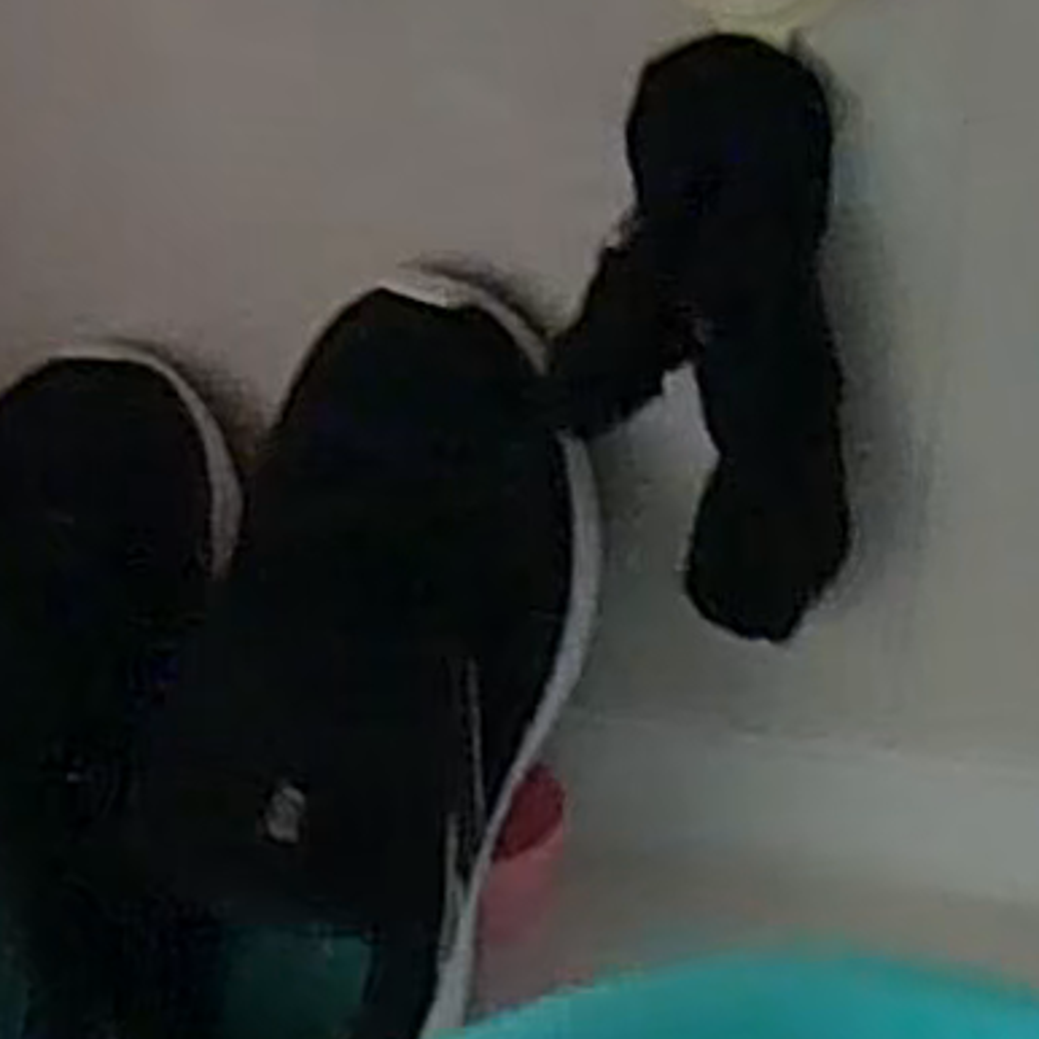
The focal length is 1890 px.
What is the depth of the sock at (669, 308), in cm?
56.9
